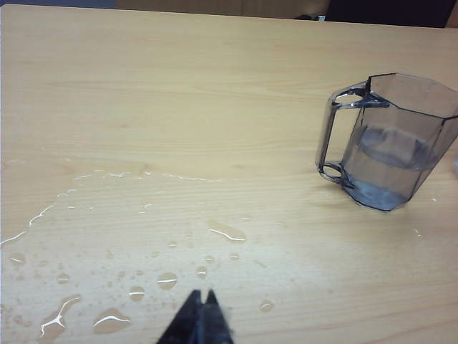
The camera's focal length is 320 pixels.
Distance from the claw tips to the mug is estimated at 21.6cm.
